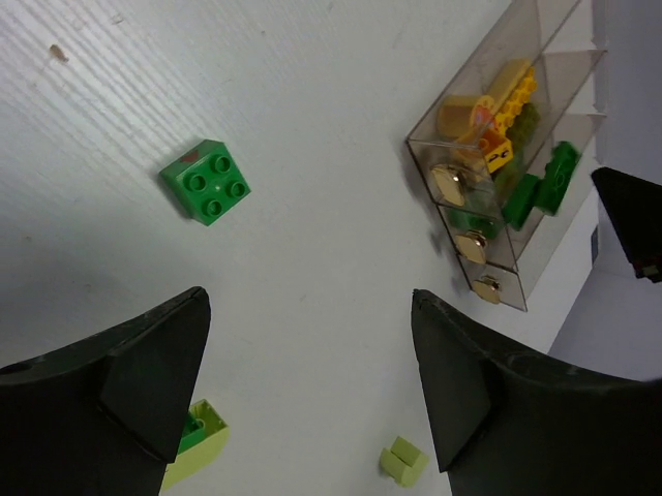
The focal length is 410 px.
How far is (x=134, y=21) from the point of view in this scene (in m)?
0.180

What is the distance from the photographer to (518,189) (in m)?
0.362

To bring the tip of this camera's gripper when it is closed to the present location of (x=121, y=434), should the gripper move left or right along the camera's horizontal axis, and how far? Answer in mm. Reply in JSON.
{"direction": "left", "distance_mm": 38}

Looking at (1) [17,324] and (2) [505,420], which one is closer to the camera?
(2) [505,420]

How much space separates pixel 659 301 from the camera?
80.4cm

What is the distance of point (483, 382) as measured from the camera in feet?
0.263

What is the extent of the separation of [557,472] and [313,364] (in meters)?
0.278

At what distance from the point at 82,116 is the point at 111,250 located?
6.4 cm

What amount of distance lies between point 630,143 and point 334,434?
1.980 ft

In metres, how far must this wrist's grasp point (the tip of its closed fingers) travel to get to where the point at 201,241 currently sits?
0.107

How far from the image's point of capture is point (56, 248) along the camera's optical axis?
0.185m

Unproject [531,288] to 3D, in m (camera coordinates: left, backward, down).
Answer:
(-0.230, -0.446, 0.041)

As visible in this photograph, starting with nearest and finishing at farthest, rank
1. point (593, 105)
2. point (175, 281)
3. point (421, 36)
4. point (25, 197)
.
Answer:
point (25, 197) < point (175, 281) < point (421, 36) < point (593, 105)

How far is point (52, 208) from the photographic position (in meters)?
0.179

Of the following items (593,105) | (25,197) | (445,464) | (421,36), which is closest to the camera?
(445,464)

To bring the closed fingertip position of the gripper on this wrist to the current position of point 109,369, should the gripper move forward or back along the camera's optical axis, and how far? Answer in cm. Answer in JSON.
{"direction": "back", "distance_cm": 6.8}

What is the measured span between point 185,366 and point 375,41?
0.247 m

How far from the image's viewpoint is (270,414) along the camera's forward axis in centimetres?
31.1

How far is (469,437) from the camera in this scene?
89mm

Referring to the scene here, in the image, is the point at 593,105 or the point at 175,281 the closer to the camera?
the point at 175,281

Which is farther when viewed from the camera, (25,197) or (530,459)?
(25,197)

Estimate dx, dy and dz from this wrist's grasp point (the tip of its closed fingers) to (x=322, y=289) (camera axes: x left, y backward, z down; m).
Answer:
(-0.005, -0.161, 0.012)

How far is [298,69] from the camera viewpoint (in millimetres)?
242

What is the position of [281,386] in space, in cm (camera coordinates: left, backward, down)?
(3.2, -31.1, 10.4)

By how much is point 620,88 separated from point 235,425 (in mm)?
636

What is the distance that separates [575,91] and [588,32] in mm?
200

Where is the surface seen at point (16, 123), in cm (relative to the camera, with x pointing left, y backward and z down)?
(12.5, -16.3, -5.2)
